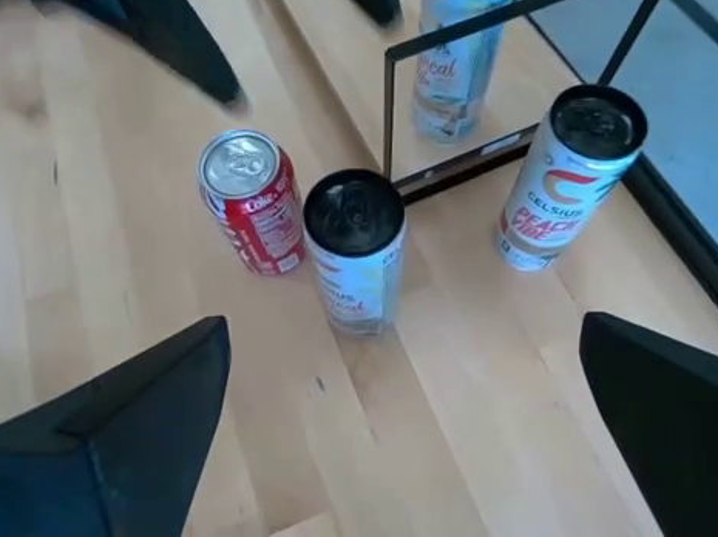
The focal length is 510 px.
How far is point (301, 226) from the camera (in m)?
0.382
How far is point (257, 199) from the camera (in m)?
0.320
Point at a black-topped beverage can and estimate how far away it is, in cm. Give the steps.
Location: (352, 206)
Edges: (311, 252), (402, 252)
Size in the image = 402 − 311 = 91 px
True size ≈ 4.9 cm
Depth = focal length × true size / size in the image = 510 × 4.9 / 91 = 27.5 cm
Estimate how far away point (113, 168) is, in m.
0.481
